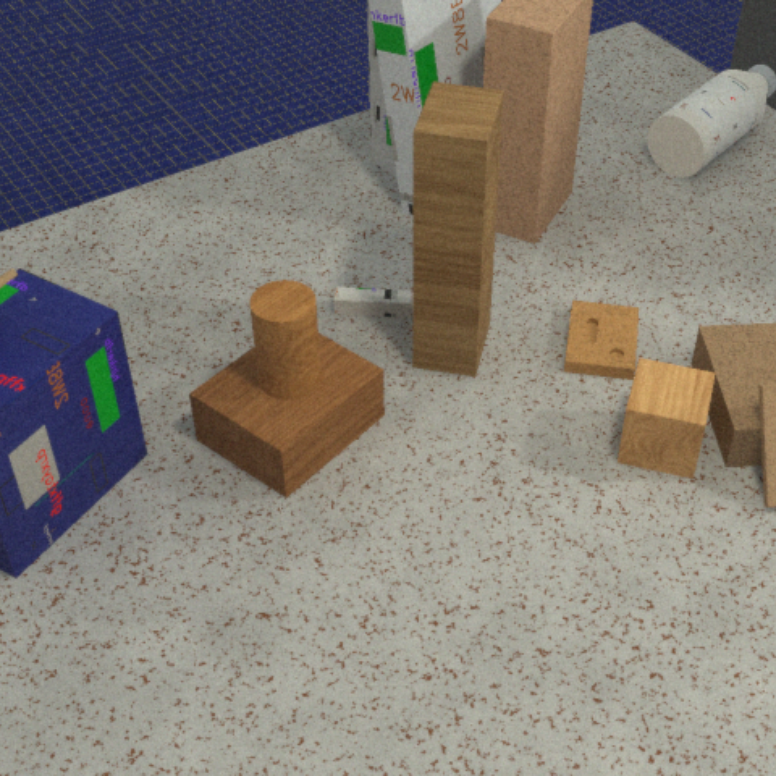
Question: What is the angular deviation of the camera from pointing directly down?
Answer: 46°

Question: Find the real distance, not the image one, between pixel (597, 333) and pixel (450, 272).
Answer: 13.6 centimeters

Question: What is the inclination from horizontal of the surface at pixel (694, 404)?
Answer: 0°

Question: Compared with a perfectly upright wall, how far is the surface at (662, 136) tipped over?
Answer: 0°

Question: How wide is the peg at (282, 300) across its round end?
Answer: 4.0 centimeters

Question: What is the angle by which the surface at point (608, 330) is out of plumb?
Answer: 90°

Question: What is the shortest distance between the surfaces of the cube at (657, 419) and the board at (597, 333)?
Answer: 3.1 centimeters

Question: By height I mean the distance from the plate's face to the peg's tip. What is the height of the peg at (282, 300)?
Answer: 6.4 centimeters

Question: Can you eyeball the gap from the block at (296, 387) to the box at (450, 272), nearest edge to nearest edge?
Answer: 4.8 centimeters

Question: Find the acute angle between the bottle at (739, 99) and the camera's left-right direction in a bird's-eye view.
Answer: 48°

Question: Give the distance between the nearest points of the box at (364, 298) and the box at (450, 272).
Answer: 1.2 centimeters

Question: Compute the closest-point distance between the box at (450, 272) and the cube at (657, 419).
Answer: 10.8 centimeters

